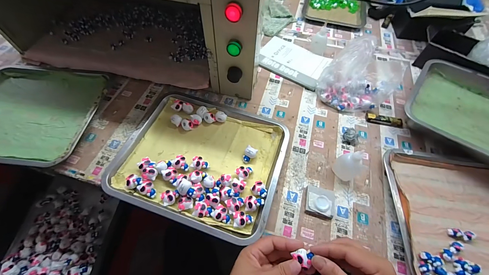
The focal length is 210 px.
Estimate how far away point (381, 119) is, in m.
0.494
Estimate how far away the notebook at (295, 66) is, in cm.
60.0
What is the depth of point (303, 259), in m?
0.273
